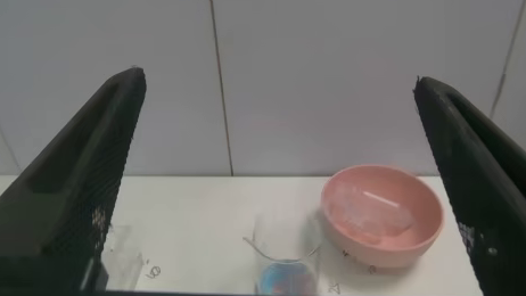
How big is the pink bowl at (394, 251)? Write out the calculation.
Real size ~ 14.6 cm
Edge pixels: (330, 179), (428, 247)
Size in the image = sqrt((428 - 330)**2 + (247 - 179)**2) = 119 px
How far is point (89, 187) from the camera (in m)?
0.081
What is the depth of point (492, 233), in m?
0.082
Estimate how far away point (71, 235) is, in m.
0.073
